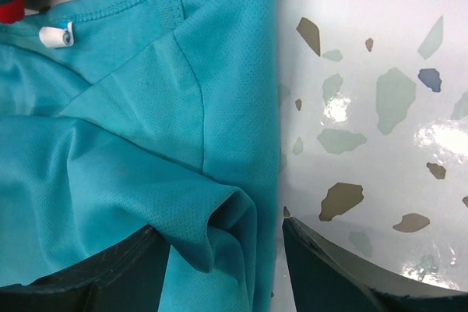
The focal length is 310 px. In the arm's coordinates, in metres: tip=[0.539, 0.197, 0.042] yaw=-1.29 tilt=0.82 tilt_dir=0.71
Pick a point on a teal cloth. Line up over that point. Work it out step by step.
Teal cloth: at (141, 124)
Going straight down, the gripper lands at: (225, 224)
Gap right in the picture ≈ -0.055 m
Gap up in the picture ≈ 0.049 m
Picture right, in the arm's axes = (cos(yaw), sin(yaw)) = (cos(-1.29), sin(-1.29)) = (0.277, -0.961)
Picture up, in the arm's axes = (-sin(yaw), cos(yaw)) = (0.961, 0.277)
Move = gap right · picture right + gap up · picture up = -0.055 · (0.277, -0.961) + 0.049 · (0.961, 0.277) = (0.032, 0.066) m
New position = tip + move = (0.539, 0.197) + (0.032, 0.066) = (0.571, 0.263) m
Distance to move = √(0.032² + 0.066²) = 0.073 m
Already lined up (within 0.02 m)? 0.073 ≥ 0.02, so no
